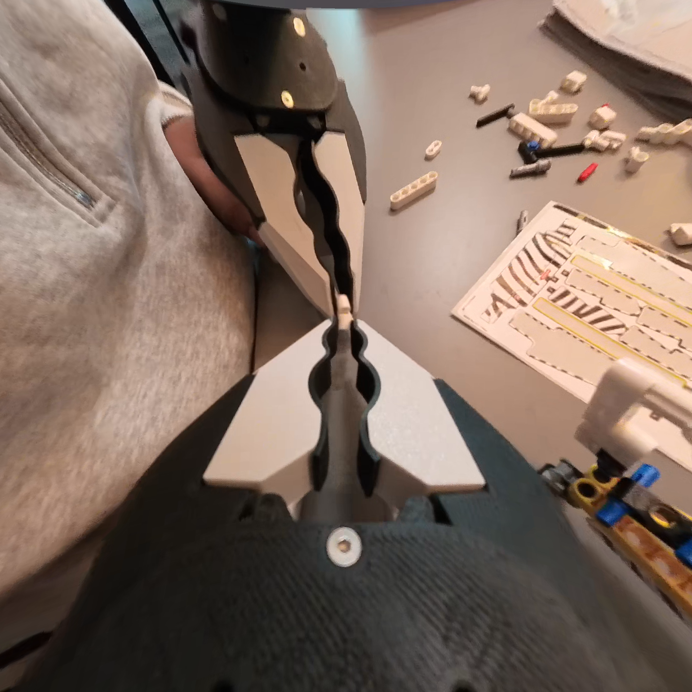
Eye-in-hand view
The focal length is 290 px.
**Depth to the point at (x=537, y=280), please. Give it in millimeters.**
172 millimeters

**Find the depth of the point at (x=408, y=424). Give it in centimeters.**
7.8 centimeters

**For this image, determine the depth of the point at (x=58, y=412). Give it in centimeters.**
12.1 centimeters

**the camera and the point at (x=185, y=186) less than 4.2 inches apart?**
no

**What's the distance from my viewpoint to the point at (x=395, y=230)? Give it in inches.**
8.3 inches

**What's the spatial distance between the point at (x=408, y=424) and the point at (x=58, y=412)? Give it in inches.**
5.6 inches

